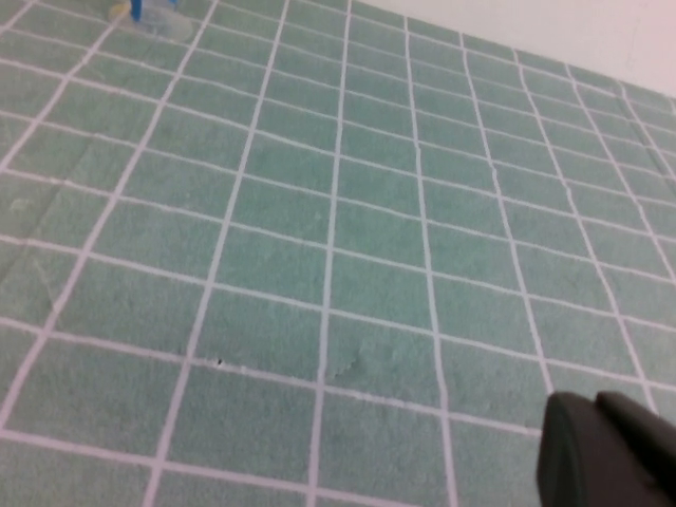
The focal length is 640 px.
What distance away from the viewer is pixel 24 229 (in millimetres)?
267

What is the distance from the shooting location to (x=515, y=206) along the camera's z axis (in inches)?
15.00

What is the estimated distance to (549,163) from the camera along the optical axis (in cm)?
43.1

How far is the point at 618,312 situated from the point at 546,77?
271 mm

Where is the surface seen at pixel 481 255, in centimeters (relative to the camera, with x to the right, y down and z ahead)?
(8.0, -0.4, 33.7)

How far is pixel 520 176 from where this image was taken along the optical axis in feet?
1.334

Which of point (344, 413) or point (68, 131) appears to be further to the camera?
point (68, 131)

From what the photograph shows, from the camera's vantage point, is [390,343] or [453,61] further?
[453,61]

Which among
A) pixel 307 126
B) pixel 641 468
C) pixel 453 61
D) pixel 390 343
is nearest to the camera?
pixel 641 468

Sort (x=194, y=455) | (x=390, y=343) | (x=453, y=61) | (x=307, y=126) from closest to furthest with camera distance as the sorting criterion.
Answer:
(x=194, y=455) → (x=390, y=343) → (x=307, y=126) → (x=453, y=61)

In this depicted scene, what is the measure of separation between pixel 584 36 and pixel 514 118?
16.8 cm

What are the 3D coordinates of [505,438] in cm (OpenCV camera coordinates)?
(6.9, 6.9, 25.3)

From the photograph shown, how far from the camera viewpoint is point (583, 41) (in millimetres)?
570

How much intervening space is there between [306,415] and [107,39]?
0.892 feet

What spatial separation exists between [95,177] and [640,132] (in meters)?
0.418

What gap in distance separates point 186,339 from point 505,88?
356 millimetres

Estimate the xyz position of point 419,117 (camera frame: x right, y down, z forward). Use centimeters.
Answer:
(6.0, -9.7, 42.6)

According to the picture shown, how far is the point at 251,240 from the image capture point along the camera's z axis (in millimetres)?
298

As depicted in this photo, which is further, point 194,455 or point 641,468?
point 194,455

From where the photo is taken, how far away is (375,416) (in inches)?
9.70

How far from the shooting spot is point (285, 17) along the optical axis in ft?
1.575

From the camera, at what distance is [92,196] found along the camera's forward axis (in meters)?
0.290

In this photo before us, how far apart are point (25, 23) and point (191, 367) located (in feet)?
0.839
